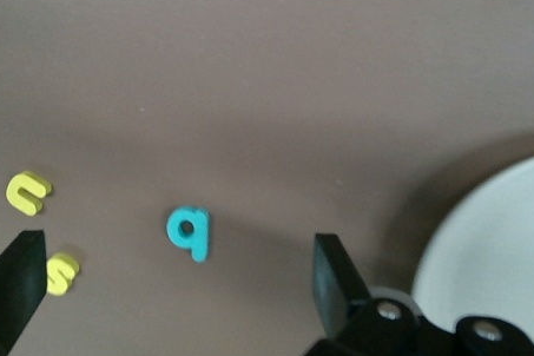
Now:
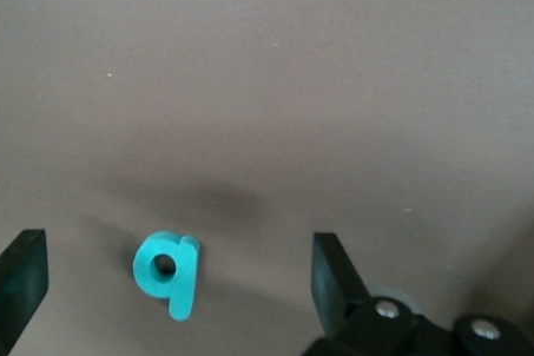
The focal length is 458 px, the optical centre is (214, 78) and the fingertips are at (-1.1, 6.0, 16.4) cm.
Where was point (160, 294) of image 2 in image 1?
[185, 246]
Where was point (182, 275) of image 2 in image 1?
[198, 233]
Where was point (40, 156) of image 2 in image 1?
[103, 163]
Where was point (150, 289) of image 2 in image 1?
[179, 243]
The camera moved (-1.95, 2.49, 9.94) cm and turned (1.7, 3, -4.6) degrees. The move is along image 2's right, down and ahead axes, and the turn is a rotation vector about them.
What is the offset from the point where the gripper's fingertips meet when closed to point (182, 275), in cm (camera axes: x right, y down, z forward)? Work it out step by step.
Same point in image 1: (198, 233)
Lens distortion: small
Without the rotation = (198, 233) rotated by (-1.7, -3, 4.6) degrees = (161, 246)
Disparity in y = 246 - 275 = -29 px
Pixels from centre = 246 - 78 = 168 px
Depth = (focal length * move down - pixels from centre * move ahead) / disparity = (458 * 2.49 - 168 * 9.94) / (-29) = (1140.42 - 1669.92) / (-29) = -529.5 / (-29) = 18.3 cm
Right of the camera = (x - centre x) * depth / focal length = (182 - 214) * 18.3 / 458 = -1.3 cm
Down from the camera = (y - centre y) * depth / focal length = (275 - 78) * 18.3 / 458 = 7.9 cm
From the fingertips = (right, down, depth) - fingertips = (-1.3, 7.9, 18.3) - (-1.1, 6.0, 16.4) = (-0.2, 1.9, 1.9) cm
Between the fingers? no
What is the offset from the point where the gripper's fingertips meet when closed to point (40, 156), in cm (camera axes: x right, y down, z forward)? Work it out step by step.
Same point in image 1: (103, 163)
Lens distortion: small
Without the rotation = (103, 163) rotated by (-1.7, -3, 4.6) degrees = (69, 168)
Disparity in x = 69 - 40 = 29 px
Pixels from centre = 69 - 214 = -145 px
Depth = (focal length * move right - pixels from centre * move ahead) / disparity = (458 * (-1.95) - (-145) * 9.94) / 29 = (-893.1 - (-1441.3)) / 29 = 548.2 / 29 = 18.9 cm
Right of the camera = (x - centre x) * depth / focal length = (40 - 214) * 18.9 / 458 = -7.2 cm
Down from the camera = (y - centre y) * depth / focal length = (156 - 78) * 18.9 / 458 = 3.2 cm
From the fingertips = (right, down, depth) - fingertips = (-7.2, 3.2, 18.9) - (-1.1, 6.0, 16.4) = (-6.1, -2.8, 2.5) cm
Between the fingers? no
